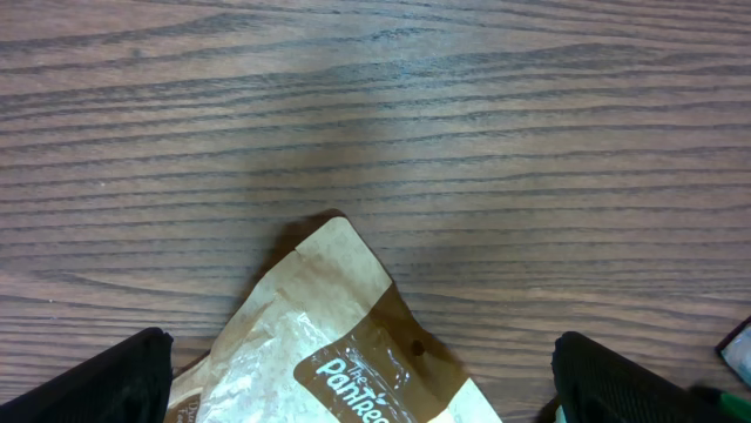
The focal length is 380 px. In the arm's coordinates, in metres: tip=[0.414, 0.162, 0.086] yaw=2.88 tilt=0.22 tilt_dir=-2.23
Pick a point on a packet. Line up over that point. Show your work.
Packet: at (324, 356)
Spot straight below the gripper: (356, 243)
Gap right in the image ≈ -0.016 m
Gap up in the image ≈ -0.046 m
Image right, in the arm's axes = (cos(yaw), sin(yaw)) = (cos(2.88), sin(2.88)) = (-0.966, 0.259)
Image up, in the arm's axes = (-sin(yaw), cos(yaw)) = (-0.259, -0.966)
Move = gap right * image right + gap up * image up = -0.016 * (-0.966, 0.259) + (-0.046) * (-0.259, -0.966) = (0.027, 0.040) m
Target = tip + move = (0.414, 0.162) + (0.027, 0.040) = (0.441, 0.202) m
Distance to move = sqrt(0.027^2 + 0.040^2) = 0.048 m
Lined up before the move (within 0.02 m)? 0.048 >= 0.02, so no
